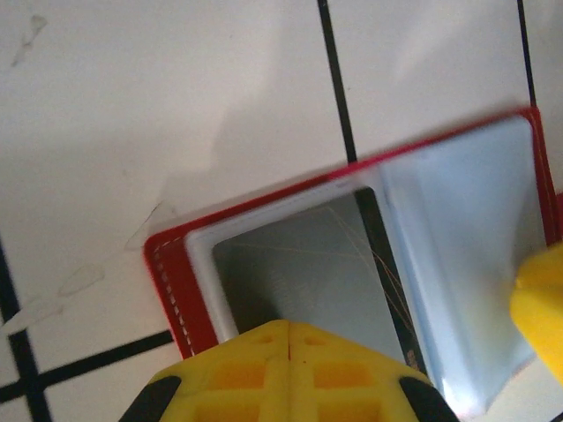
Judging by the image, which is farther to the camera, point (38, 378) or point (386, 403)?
point (38, 378)

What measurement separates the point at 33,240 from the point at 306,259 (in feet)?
0.23

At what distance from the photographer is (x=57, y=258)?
82 millimetres

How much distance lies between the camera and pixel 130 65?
8.8cm

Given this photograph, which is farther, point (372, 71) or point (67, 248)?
point (372, 71)

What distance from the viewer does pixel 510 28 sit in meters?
0.15

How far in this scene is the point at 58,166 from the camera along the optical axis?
0.270 feet

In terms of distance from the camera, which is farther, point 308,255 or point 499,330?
point 499,330

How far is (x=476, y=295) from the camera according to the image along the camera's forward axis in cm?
12.8

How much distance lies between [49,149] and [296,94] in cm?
6.8

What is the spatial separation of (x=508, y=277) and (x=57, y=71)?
16.4cm

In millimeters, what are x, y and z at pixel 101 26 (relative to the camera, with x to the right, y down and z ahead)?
(-45, -46, 86)

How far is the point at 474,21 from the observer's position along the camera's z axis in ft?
0.45

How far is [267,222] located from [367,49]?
0.07m

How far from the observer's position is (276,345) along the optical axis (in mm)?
77

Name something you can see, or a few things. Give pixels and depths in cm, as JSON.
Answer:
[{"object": "dark card", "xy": [387, 255], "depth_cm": 11.3}, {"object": "pale grey credit card", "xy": [299, 264], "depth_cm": 10.2}]

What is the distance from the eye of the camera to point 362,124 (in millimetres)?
117

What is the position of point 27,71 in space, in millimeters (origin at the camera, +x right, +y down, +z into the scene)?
(-59, -32, 80)
